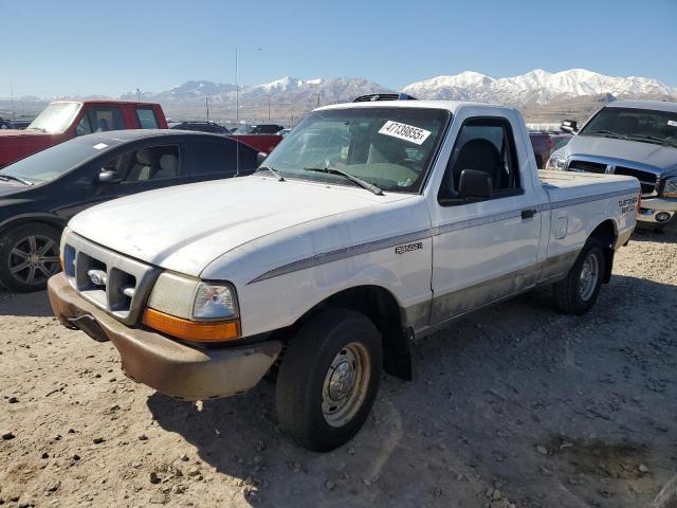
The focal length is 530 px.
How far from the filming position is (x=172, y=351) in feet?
8.02

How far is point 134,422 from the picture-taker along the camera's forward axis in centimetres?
325

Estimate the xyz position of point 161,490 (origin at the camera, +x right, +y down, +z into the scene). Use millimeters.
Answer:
(-897, 1196, 2701)

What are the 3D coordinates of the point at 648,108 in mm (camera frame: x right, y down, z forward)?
(5648, -2646, 9711)

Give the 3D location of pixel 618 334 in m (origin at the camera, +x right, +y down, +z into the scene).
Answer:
(2.53, 0.73, 4.83)

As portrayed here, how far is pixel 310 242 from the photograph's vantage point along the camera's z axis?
104 inches

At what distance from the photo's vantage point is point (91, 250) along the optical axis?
9.58 feet

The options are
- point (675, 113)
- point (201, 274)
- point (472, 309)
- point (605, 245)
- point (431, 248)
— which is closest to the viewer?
point (201, 274)

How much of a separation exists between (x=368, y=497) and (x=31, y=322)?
3594 millimetres

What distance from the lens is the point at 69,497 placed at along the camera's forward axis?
2633 millimetres

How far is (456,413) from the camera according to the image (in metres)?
3.45

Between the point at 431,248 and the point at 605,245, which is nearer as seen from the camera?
the point at 431,248

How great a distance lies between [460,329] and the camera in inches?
188

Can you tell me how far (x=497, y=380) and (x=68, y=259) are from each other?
3027 mm

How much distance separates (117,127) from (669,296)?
28.5ft

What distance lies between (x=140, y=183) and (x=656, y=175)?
24.5 ft

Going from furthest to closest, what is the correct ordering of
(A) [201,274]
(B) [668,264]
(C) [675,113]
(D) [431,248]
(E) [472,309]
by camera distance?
(C) [675,113], (B) [668,264], (E) [472,309], (D) [431,248], (A) [201,274]

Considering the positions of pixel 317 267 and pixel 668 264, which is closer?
pixel 317 267

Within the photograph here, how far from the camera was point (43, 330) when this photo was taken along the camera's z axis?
4555mm

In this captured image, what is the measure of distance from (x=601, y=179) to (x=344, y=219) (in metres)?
3.47

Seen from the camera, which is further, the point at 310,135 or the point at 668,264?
the point at 668,264

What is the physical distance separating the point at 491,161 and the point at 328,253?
1.84 metres

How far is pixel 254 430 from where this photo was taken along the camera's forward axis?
3182 millimetres
